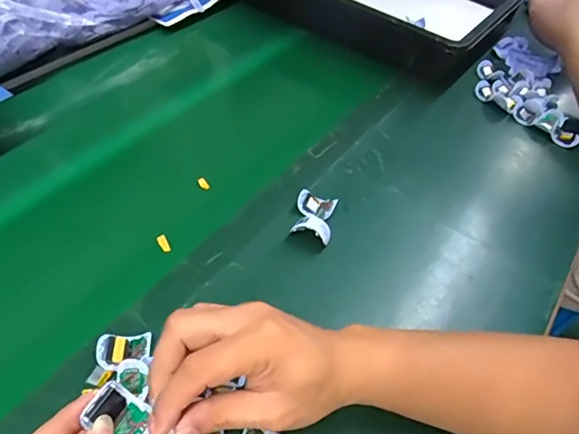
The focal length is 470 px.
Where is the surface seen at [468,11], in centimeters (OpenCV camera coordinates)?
(36.9, -42.4, 94.4)

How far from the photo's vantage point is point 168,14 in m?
0.822

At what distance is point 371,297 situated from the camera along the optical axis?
46.7cm

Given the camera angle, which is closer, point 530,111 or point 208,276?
point 208,276

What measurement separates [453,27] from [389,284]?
763 mm

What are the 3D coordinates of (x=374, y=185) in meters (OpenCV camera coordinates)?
(0.104, -0.039, 0.567)

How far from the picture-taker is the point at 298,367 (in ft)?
0.963

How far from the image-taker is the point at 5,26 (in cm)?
63.8

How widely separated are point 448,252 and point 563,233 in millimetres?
159

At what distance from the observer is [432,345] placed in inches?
13.92

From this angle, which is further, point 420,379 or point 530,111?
point 530,111

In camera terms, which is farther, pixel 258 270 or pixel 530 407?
pixel 258 270

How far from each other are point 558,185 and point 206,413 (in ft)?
1.782

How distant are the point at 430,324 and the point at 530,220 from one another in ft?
0.685

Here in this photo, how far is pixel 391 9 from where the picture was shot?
1.065 meters

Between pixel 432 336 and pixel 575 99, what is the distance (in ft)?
1.768

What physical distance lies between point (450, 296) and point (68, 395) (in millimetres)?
359

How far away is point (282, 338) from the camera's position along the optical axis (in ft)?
0.946

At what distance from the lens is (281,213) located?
0.526 meters

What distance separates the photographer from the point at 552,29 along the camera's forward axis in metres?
0.698

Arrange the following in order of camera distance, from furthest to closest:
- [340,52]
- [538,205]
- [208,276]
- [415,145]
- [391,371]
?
[340,52] > [415,145] > [538,205] > [208,276] > [391,371]

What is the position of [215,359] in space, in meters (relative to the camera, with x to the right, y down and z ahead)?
(-0.043, 0.084, 0.276)

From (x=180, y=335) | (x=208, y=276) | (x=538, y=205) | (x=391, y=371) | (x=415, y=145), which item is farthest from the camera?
(x=415, y=145)
